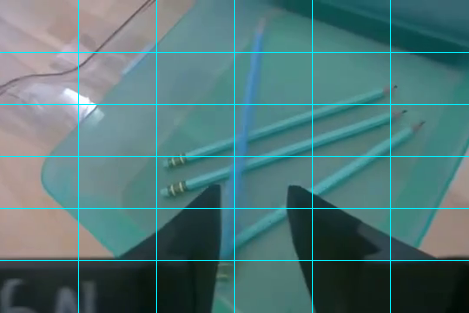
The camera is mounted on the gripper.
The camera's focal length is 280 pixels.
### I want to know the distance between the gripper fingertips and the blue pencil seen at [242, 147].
About 0.12 meters.

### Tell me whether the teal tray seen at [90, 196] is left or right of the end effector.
Confirmed: left.

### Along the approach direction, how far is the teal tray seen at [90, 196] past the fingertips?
Estimated 0.11 meters.

